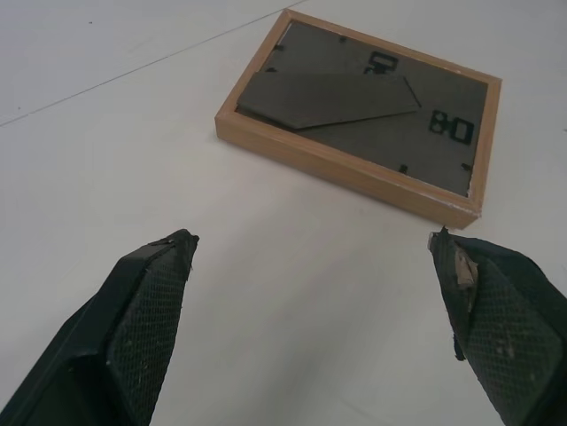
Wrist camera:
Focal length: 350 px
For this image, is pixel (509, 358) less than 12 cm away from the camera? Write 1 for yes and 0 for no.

1

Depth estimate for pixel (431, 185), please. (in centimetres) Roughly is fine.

19 cm

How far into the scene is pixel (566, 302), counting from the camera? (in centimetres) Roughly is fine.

6 cm

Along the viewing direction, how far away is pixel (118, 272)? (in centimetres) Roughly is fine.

7 cm

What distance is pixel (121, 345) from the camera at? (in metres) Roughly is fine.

0.06 m

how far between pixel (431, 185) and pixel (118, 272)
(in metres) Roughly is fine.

0.17 m

